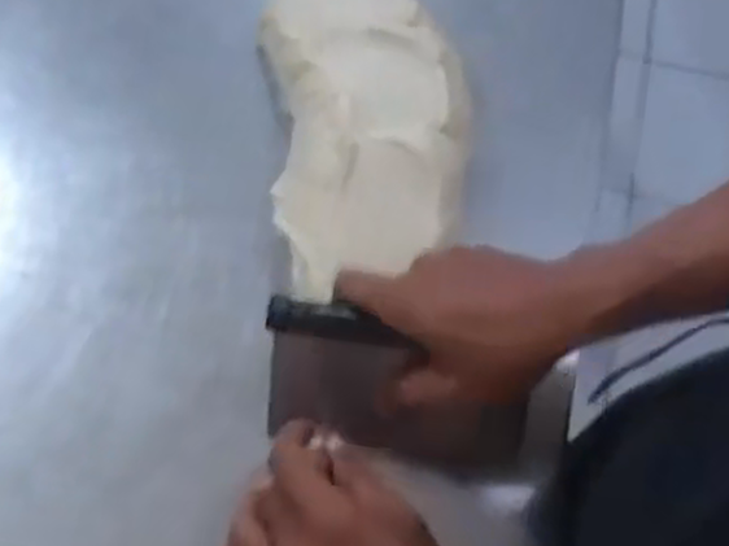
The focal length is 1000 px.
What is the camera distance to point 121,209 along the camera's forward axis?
68.6 cm

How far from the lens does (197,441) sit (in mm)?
623

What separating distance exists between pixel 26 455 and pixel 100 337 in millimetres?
80

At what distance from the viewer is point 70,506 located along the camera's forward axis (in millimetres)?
603

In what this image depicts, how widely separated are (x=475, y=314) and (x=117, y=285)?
247mm

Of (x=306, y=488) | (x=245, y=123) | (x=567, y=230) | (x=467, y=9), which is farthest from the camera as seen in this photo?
(x=567, y=230)

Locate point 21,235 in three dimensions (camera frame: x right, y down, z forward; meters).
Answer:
(-0.229, -0.026, 0.670)

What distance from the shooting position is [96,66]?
745 millimetres

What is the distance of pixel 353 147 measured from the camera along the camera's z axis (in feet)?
2.173

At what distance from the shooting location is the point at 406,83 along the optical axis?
667mm

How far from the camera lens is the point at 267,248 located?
0.678 m

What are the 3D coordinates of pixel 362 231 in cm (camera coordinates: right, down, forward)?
(-0.1, -2.8, 65.1)

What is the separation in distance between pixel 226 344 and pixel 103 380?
0.255 ft

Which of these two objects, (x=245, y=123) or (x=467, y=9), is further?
(x=467, y=9)

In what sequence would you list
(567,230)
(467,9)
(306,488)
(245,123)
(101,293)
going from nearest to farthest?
(306,488) → (101,293) → (245,123) → (467,9) → (567,230)

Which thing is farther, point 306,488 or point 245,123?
point 245,123

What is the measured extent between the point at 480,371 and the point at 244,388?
0.167m

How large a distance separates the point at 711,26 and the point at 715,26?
0.036ft

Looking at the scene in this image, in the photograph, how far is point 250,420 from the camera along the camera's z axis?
632 millimetres

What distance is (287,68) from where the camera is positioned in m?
0.706

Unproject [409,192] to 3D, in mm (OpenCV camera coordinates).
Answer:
(29, -53, 653)

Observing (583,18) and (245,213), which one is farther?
(583,18)

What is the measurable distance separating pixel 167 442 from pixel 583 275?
0.270 metres
